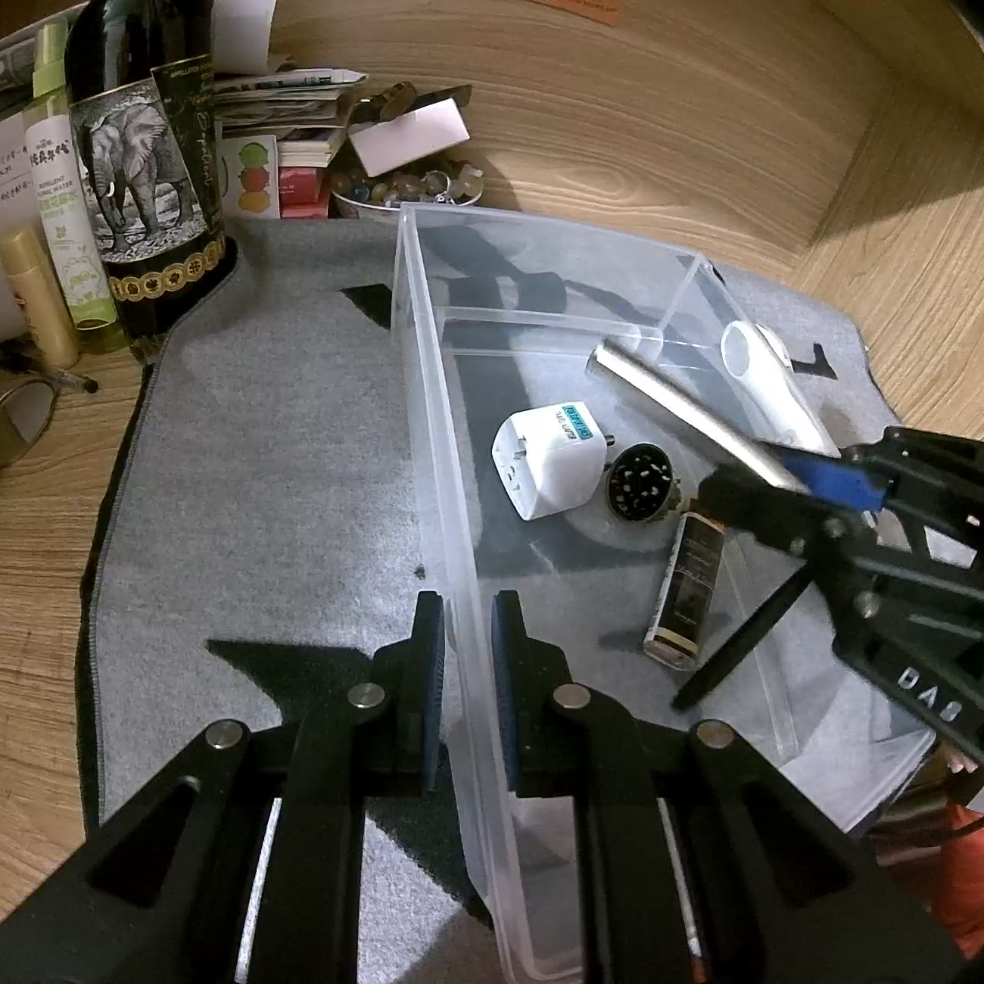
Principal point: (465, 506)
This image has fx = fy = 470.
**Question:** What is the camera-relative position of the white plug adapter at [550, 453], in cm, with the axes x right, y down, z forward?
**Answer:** (2.8, -1.2, 15.7)

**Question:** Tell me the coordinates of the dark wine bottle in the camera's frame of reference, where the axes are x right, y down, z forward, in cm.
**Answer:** (-14.1, -11.1, 15.1)

